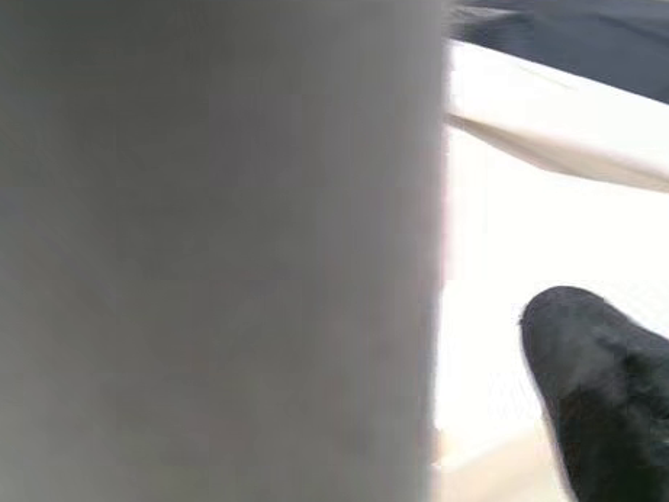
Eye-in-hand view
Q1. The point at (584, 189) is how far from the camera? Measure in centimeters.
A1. 28.3

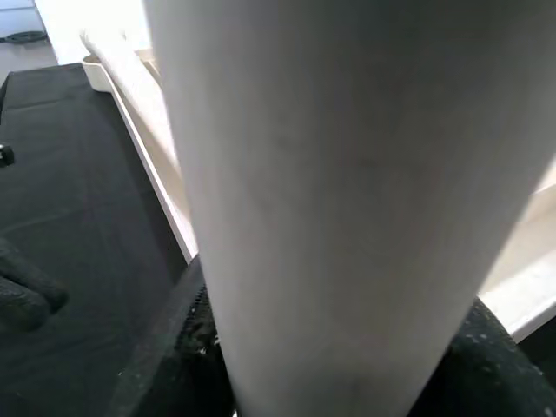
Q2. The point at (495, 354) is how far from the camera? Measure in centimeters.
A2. 6.1

